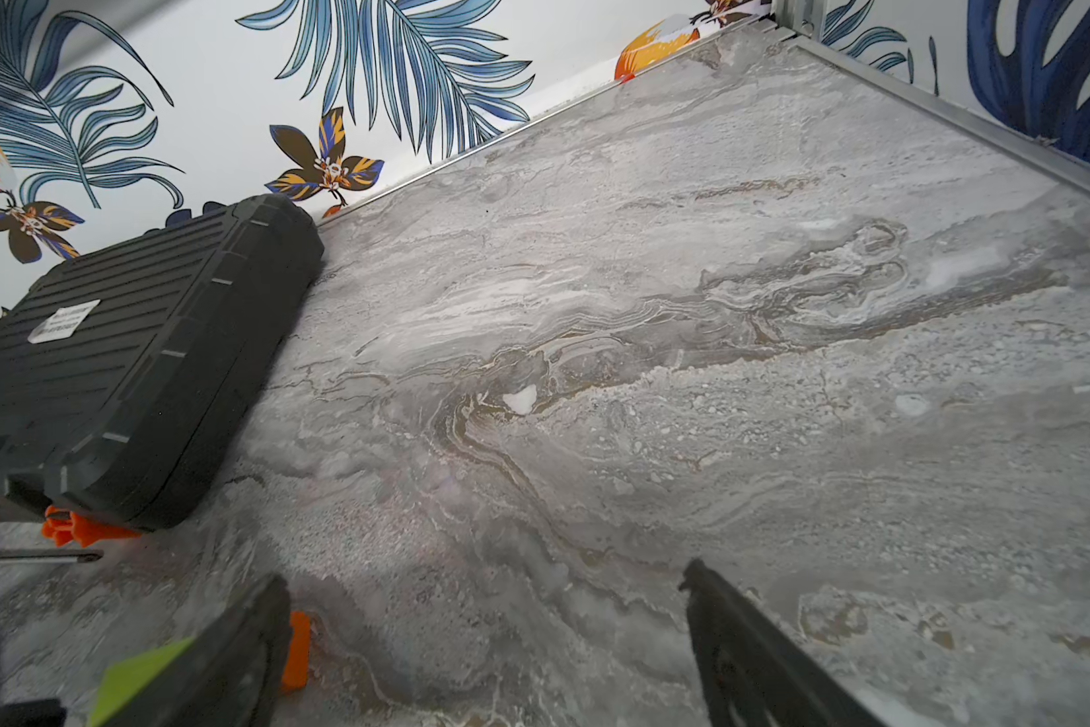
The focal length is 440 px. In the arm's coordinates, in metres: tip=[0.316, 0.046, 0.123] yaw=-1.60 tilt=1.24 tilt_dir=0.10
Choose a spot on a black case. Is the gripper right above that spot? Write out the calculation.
Black case: pixel (91, 423)
Spot straight below the gripper: (597, 685)
Error right in the picture ≈ -0.277 m
Error up in the picture ≈ 0.123 m
Picture right, in the arm's axes = (cos(yaw), sin(yaw)) = (cos(-1.60), sin(-1.60)) = (-0.029, -1.000)
Picture up, in the arm's axes = (-sin(yaw), cos(yaw)) = (1.000, -0.029)
Move = error right × picture right + error up × picture up = -0.277 × (-0.029, -1.000) + 0.123 × (1.000, -0.029) = (0.131, 0.273) m
New position = tip + move = (0.316, 0.046) + (0.131, 0.273) = (0.447, 0.319) m
Distance to move = √(0.131² + 0.273²) = 0.303 m
Lined up (within 0.02 m)? 0.303 ≥ 0.02, so no
